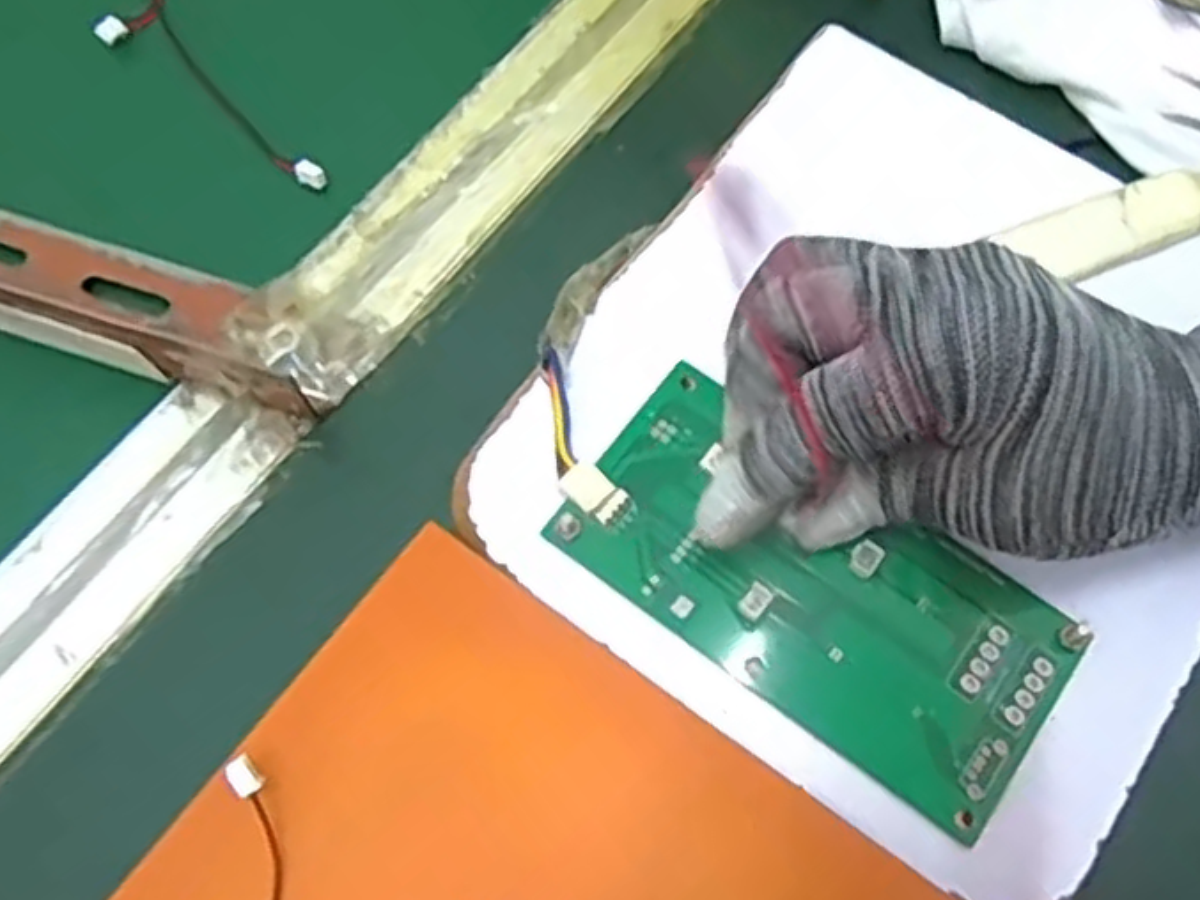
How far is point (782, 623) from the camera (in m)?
0.283
